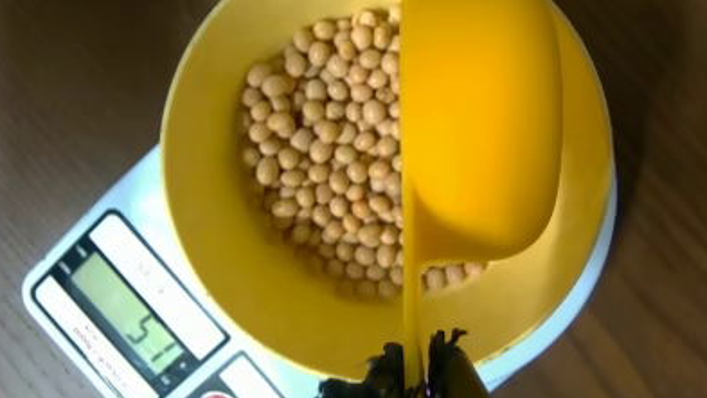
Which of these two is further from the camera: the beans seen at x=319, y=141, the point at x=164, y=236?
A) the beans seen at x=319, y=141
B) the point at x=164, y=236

B) the point at x=164, y=236

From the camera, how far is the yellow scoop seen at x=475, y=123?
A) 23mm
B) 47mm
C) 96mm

C) 96mm

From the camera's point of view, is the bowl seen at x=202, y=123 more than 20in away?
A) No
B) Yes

A) No

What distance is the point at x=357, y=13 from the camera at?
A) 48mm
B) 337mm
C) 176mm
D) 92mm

C) 176mm

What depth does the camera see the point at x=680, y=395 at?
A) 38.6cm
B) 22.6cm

B) 22.6cm

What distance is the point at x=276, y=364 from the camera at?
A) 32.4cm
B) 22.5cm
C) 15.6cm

B) 22.5cm

